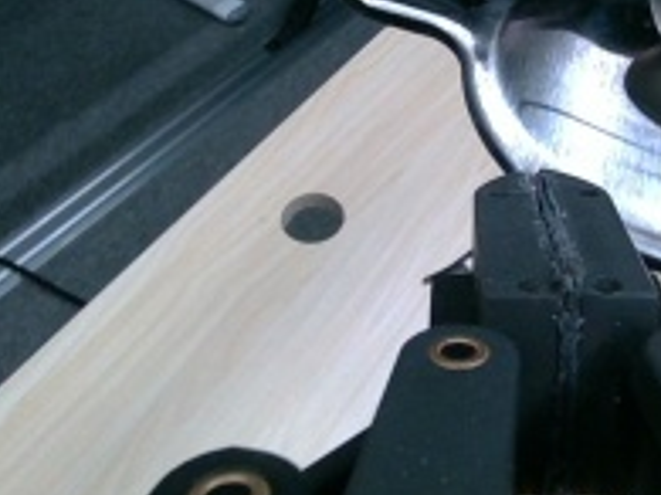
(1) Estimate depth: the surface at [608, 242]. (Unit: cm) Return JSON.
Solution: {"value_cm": 8.6}
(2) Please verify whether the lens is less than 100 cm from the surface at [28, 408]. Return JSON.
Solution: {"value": true}
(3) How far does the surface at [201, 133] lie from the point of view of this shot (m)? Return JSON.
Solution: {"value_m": 1.580}
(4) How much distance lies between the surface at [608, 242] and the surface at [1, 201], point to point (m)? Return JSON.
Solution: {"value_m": 1.555}
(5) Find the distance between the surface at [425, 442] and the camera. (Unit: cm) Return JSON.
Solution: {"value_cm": 6.0}
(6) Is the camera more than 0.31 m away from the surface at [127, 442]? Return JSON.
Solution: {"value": true}
